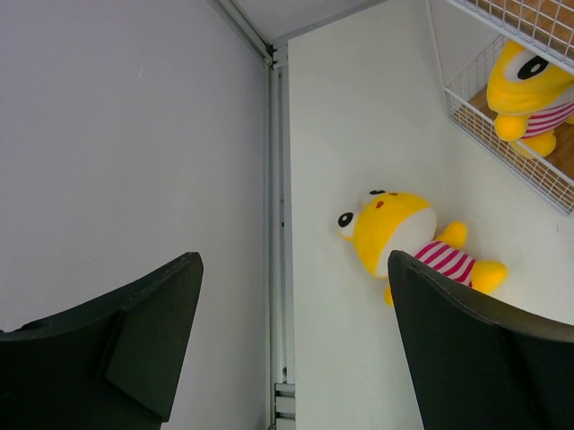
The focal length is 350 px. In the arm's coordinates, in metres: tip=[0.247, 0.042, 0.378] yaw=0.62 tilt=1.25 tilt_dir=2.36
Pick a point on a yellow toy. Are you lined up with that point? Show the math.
Yellow toy: at (393, 219)
Spot straight below the gripper: (422, 312)
Error right in the picture: about -0.009 m
Error up in the picture: about 0.101 m
Picture right, in the arm's axes = (cos(yaw), sin(yaw)) = (cos(0.62), sin(0.62)) = (0.814, 0.581)
Picture up, in the arm's axes = (-sin(yaw), cos(yaw)) = (-0.581, 0.814)
Move = error right * picture right + error up * picture up = -0.009 * (0.814, 0.581) + 0.101 * (-0.581, 0.814) = (-0.066, 0.077) m
Target = tip + move = (0.247, 0.042) + (-0.066, 0.077) = (0.181, 0.119) m
Length of the move = sqrt((-0.066)^2 + 0.077^2) = 0.101 m
Lined up (within 0.02 m)? 0.101 >= 0.02, so no
